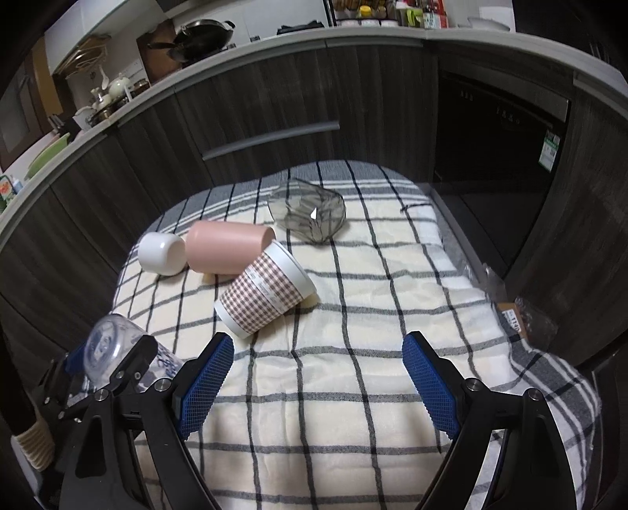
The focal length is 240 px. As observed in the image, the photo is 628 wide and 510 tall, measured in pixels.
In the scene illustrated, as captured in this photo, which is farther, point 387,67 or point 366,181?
point 387,67

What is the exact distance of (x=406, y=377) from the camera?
19.7 cm

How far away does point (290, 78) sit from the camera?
0.662 m

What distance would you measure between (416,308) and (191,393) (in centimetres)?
22.7

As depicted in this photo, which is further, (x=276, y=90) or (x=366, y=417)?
(x=276, y=90)

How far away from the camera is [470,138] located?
0.573 meters

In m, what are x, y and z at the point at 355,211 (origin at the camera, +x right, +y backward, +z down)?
(0.056, -0.356, -0.088)

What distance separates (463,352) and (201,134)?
106.6 cm

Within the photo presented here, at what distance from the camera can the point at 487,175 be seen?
0.552m

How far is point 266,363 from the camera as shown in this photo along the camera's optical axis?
229mm

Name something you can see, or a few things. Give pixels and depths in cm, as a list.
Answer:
- packet (522,318): 42.2 cm
- checked cloth (353,373): 21.0 cm

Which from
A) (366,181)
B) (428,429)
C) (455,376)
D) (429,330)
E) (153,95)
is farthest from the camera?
(153,95)

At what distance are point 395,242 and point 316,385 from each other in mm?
201

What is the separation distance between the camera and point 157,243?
30.0 centimetres

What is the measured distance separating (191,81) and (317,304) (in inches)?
37.07

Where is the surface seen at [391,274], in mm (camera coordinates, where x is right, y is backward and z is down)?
(85, -272, 6)

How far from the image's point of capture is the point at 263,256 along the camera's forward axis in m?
0.237

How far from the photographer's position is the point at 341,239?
322 mm
